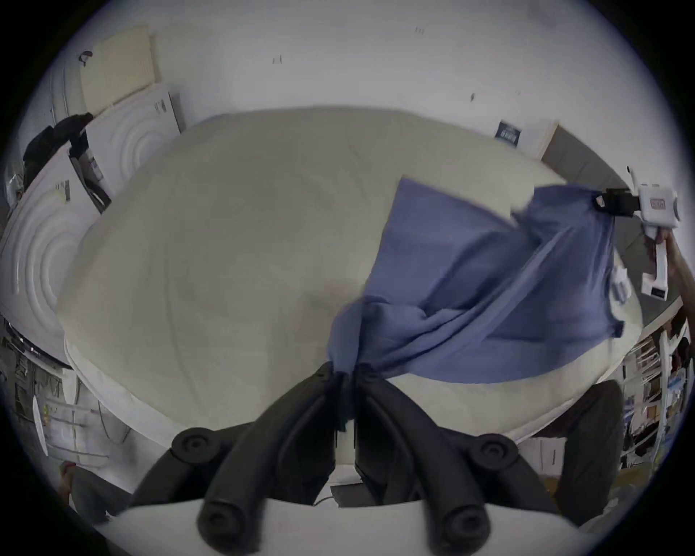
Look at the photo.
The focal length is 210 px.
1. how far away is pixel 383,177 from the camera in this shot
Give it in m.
0.344 m.
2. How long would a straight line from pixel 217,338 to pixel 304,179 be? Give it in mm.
284 mm.
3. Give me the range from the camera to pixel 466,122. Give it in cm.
75.5 cm.
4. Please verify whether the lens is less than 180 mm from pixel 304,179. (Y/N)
N.
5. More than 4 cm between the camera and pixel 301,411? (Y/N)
Y.
